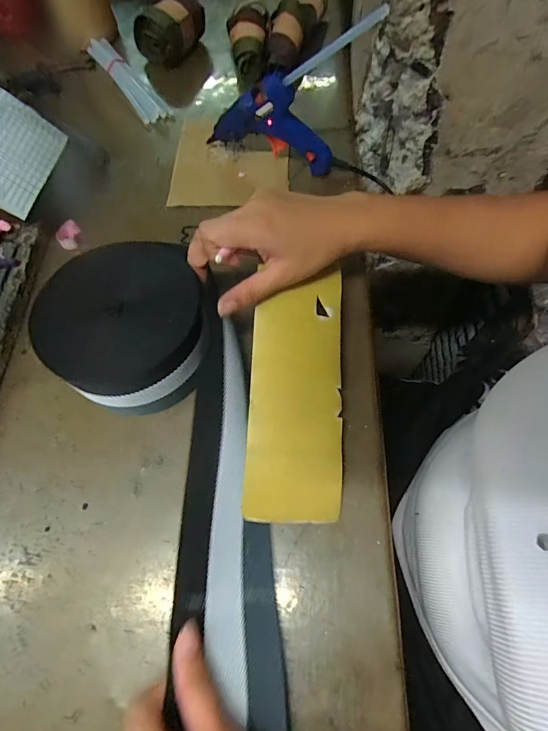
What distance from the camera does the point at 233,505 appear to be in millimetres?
289

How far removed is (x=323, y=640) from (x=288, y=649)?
25 mm

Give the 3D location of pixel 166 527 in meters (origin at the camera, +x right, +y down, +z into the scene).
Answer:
(-0.084, 0.126, 0.309)

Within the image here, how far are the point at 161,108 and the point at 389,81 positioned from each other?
0.28 m

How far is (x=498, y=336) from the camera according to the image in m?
0.58

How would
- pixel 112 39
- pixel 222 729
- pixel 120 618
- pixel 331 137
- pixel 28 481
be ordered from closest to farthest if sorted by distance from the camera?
pixel 222 729
pixel 120 618
pixel 28 481
pixel 331 137
pixel 112 39

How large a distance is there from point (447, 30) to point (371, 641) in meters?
0.46

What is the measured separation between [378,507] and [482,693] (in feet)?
0.45

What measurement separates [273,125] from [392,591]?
17.18 inches

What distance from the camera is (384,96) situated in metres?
0.41

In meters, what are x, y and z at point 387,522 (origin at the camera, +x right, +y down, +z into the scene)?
(0.087, 0.120, 0.302)

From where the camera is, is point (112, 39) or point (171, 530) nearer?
point (171, 530)

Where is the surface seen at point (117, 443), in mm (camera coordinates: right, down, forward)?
(-134, 67, 338)

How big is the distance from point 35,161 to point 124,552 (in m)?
0.36

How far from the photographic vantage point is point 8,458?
33.4 cm

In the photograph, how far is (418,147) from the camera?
1.363 ft

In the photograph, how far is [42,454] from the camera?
0.34 m

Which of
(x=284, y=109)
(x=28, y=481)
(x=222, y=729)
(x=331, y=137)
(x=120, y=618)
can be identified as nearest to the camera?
(x=222, y=729)

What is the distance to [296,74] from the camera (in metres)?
0.36

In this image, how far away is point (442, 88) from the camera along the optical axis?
35.0cm

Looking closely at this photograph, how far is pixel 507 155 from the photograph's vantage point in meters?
0.41

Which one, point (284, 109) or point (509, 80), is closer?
point (509, 80)

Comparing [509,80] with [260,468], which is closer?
[260,468]
